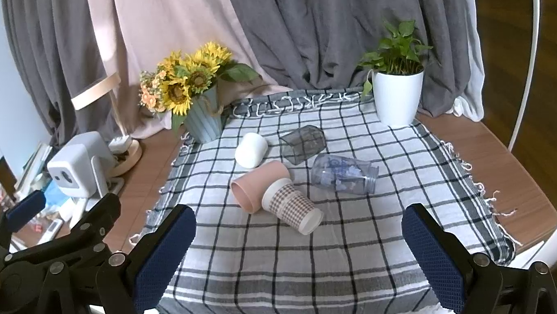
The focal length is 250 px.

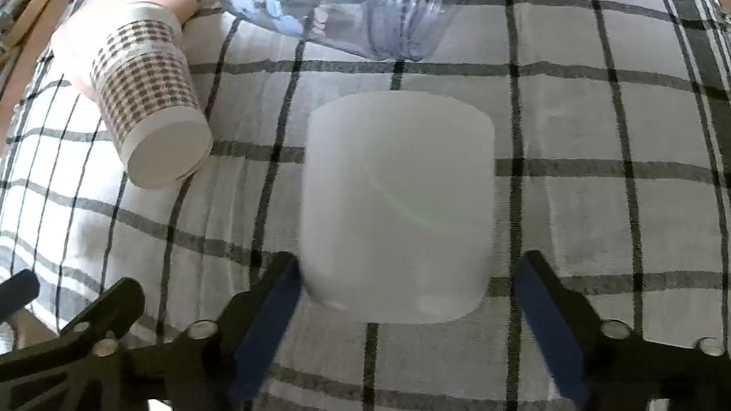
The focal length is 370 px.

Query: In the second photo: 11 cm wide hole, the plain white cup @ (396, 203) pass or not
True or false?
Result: True
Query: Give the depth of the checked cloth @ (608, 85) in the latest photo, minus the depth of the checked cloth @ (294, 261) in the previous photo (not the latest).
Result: -19.9 cm
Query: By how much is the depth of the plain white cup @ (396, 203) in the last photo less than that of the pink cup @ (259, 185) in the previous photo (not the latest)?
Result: 35.2 cm
